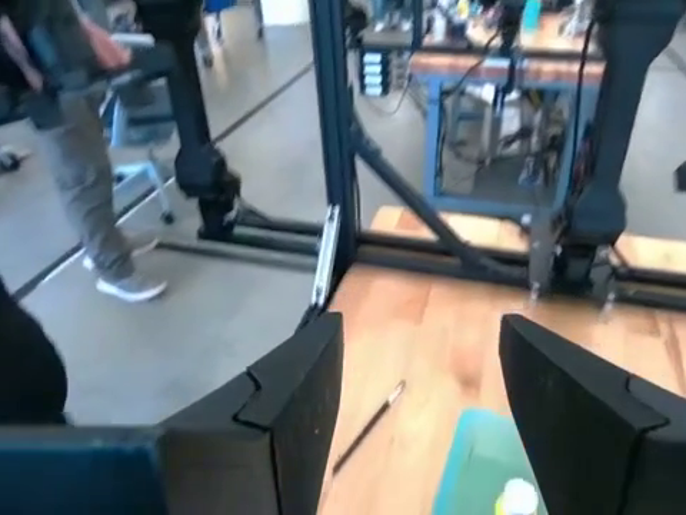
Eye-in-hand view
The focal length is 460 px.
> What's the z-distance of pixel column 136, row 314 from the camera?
The depth is 197.3 cm.
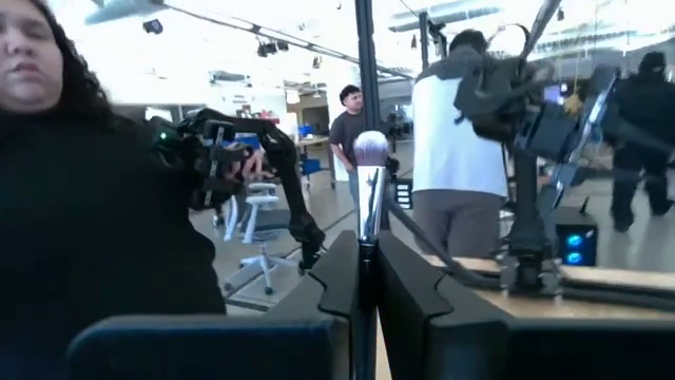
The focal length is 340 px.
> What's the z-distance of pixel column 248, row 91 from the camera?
The depth is 554.8 cm.
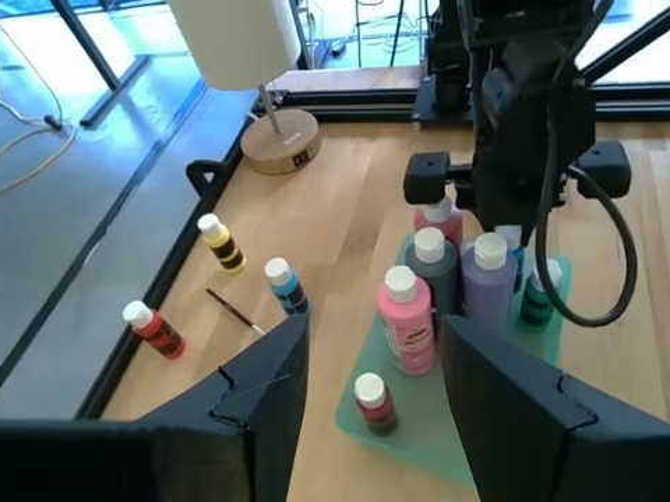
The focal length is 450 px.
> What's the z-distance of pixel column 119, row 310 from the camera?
The depth is 177.8 cm.
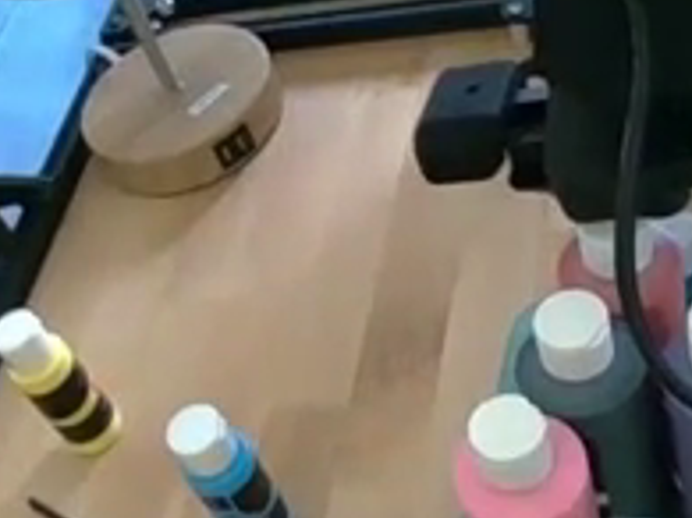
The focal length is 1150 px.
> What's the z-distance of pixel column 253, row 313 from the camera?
The depth is 69.0 cm.
